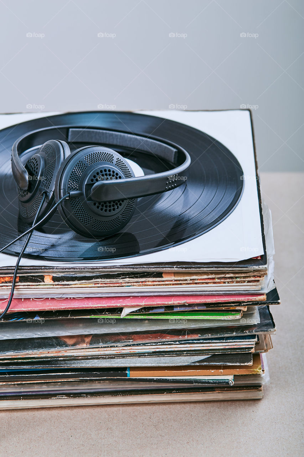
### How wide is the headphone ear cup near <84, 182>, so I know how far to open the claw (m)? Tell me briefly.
0.093 meters wide.

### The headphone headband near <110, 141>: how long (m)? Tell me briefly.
Probably 0.210 meters.

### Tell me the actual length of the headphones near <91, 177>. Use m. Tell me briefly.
About 0.175 meters, I think.

